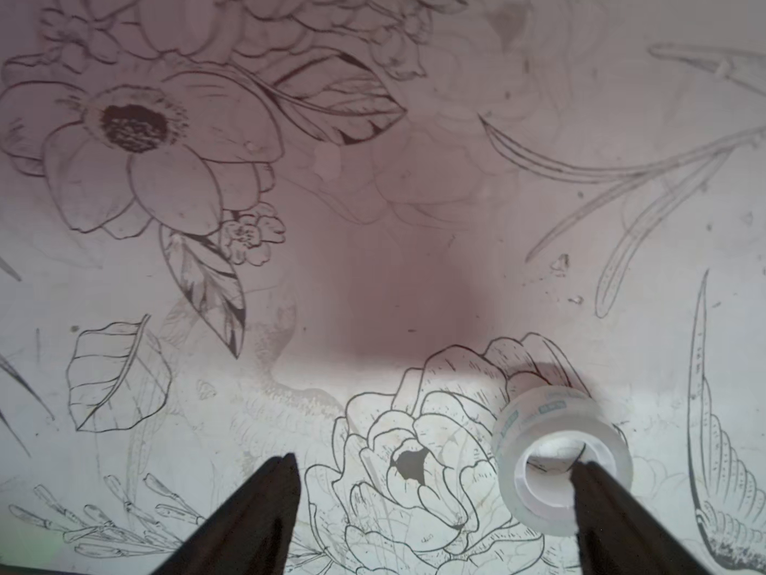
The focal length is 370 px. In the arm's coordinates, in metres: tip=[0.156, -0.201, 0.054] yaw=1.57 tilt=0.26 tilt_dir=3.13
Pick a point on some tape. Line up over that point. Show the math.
Tape: at (551, 431)
Going straight down, the gripper lands at: (435, 385)
Offset right in the image ≈ 0.040 m
Offset up in the image ≈ -0.007 m
Image right, in the arm's axes = (cos(yaw), sin(yaw)) = (cos(1.57), sin(1.57)) = (0.001, 1.000)
Image up, in the arm's axes = (-sin(yaw), cos(yaw)) = (-1.000, 0.001)
Move = offset right · image right + offset up · image up = 0.040 · (0.001, 1.000) + (-0.007) · (-1.000, 0.001) = (0.007, 0.040) m
New position = tip + move = (0.156, -0.201) + (0.007, 0.040) = (0.163, -0.161) m
Length of the move = √(0.007² + 0.040²) = 0.041 m
Lined up to begin with (within 0.02 m)? 0.041 ≥ 0.02, so no
